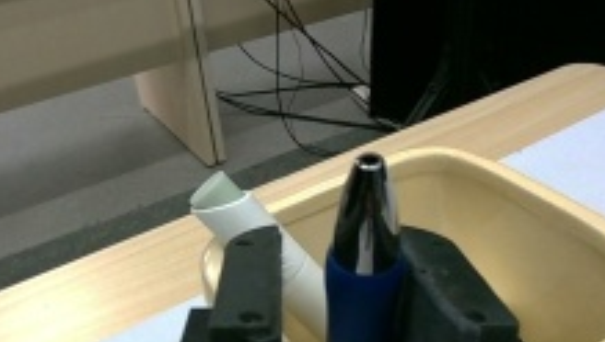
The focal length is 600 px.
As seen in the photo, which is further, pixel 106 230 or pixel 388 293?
pixel 106 230

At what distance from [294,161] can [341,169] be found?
136.0 centimetres

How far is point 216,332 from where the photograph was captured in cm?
7.4

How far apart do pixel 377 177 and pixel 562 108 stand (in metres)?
0.439

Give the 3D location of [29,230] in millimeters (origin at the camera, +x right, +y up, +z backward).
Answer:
(-748, -163, -1607)

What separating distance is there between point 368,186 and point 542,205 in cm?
7.8

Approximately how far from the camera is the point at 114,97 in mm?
2332

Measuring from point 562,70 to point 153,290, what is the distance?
0.405 m

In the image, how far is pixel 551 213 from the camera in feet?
0.476

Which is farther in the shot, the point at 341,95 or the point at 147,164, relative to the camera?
the point at 341,95

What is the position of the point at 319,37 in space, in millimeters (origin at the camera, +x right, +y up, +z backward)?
(48, 400, -1871)

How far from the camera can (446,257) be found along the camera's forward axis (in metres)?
0.092

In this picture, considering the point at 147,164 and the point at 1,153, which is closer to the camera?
the point at 147,164

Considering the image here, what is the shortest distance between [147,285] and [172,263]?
2.1cm

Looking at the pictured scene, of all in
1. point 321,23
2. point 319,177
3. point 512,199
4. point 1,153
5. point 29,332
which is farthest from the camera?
point 1,153

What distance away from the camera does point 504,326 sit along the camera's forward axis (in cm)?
7.2

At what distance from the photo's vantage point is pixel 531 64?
129.9cm

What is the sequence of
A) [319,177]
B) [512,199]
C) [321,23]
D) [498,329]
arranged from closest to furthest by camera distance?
[498,329], [512,199], [319,177], [321,23]

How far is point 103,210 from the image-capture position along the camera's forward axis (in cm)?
166.0

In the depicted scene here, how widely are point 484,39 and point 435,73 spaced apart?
0.152 m

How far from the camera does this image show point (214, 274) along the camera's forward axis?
0.122 m

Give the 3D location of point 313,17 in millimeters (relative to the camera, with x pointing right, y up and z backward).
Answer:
(29, 430, -1758)

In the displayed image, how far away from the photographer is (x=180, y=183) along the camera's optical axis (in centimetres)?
175.5
